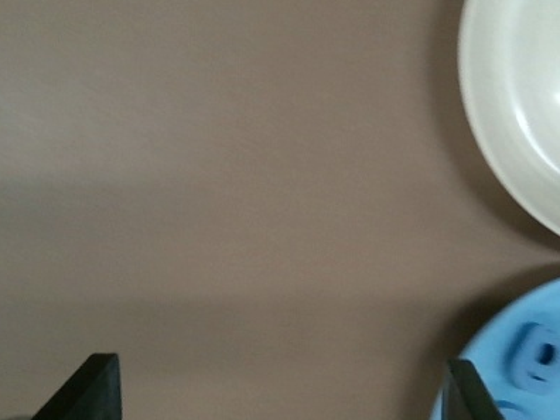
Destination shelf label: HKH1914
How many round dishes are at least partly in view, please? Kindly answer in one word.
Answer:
Two
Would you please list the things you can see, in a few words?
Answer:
White dish, blue dish with blue pieces, black gripper fingers, brownish surface
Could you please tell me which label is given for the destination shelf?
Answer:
The destination shelf label is HKH1914.
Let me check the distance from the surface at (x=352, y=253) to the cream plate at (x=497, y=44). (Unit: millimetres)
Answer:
127
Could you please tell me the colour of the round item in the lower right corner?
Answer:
Light blue
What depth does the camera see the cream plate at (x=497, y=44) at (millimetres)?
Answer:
257
